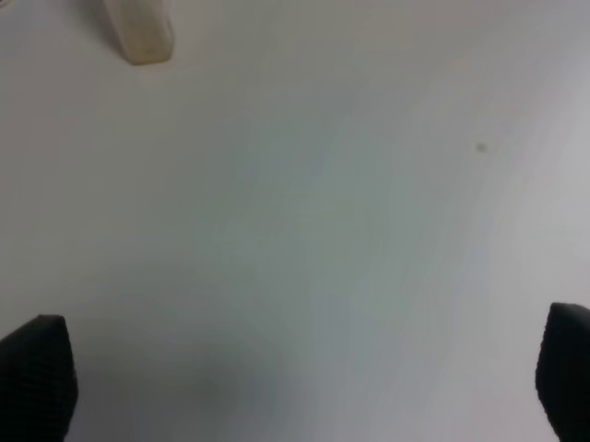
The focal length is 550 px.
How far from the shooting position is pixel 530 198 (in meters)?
0.397

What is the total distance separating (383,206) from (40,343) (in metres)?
0.318

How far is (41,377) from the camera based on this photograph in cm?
10.4

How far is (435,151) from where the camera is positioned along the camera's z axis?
1.393 ft

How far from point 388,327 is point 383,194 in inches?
4.07

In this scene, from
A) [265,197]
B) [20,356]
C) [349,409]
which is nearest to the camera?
[20,356]

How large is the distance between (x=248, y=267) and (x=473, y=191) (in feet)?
0.561

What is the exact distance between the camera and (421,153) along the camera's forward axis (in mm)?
424

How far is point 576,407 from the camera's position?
109 mm

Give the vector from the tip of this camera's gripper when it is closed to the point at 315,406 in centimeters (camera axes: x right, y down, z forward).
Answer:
(0.9, 7.5, 20.3)

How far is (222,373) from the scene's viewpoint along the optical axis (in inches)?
13.24

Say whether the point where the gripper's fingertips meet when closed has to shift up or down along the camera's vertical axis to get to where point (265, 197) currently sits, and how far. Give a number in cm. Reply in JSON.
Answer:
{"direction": "up", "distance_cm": 5.1}

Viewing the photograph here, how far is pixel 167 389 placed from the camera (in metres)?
0.333

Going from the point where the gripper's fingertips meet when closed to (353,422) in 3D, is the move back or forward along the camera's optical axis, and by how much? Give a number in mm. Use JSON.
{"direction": "forward", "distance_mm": 197}

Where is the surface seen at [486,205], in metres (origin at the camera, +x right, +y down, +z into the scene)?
(0.137, -0.013, 0.395)

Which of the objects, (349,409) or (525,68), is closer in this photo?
(349,409)

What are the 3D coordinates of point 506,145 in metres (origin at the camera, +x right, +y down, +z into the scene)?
(0.162, -0.061, 0.425)

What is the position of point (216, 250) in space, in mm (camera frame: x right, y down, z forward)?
(-53, 18, 385)

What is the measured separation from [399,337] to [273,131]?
19.3 cm

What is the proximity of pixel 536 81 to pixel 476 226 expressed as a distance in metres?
0.157

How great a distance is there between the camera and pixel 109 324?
35.8 centimetres

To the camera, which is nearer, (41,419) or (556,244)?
(41,419)

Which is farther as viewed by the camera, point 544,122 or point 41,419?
point 544,122

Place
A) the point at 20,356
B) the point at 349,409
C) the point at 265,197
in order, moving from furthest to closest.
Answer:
the point at 265,197 > the point at 349,409 > the point at 20,356

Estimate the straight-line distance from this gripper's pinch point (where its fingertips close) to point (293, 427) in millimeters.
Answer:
214

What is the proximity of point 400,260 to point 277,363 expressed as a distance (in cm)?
10.8

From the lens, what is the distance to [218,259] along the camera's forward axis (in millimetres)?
381
